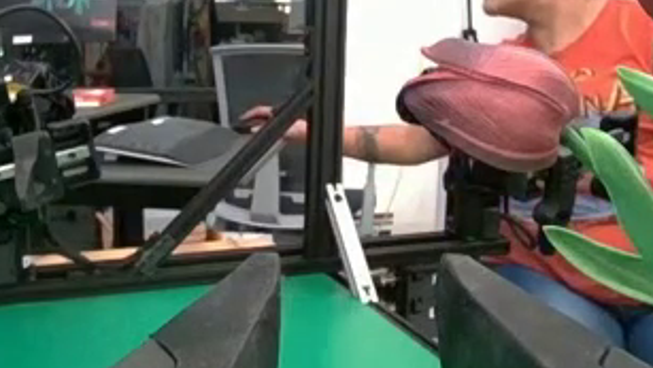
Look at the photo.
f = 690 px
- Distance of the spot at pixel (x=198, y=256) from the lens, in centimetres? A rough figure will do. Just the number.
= 83
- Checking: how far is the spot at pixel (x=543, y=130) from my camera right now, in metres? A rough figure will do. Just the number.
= 0.18
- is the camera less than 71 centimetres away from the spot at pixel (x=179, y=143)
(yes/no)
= no
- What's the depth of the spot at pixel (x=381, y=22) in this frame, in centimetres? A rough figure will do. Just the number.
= 330
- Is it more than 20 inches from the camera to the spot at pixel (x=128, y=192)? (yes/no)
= yes
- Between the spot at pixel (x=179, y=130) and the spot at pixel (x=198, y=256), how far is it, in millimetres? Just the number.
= 552
